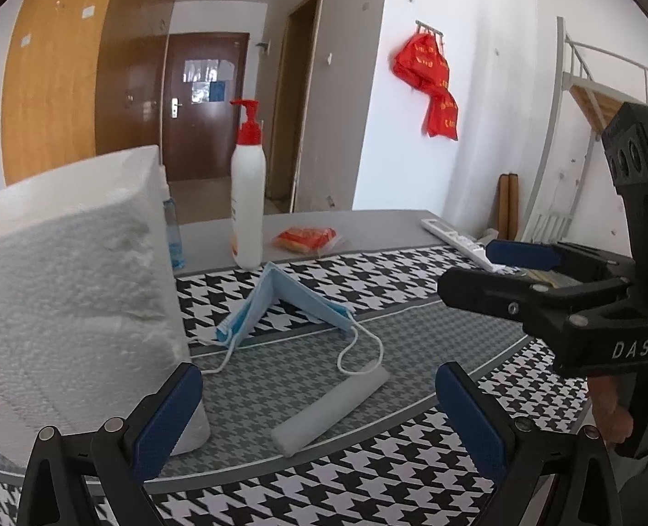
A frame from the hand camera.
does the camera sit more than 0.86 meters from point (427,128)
Yes.
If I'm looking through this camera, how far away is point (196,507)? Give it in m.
Approx. 0.107 meters.
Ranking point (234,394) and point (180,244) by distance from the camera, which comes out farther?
Point (180,244).
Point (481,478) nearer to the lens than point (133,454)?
No.
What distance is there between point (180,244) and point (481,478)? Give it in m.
Approx. 0.395 meters.
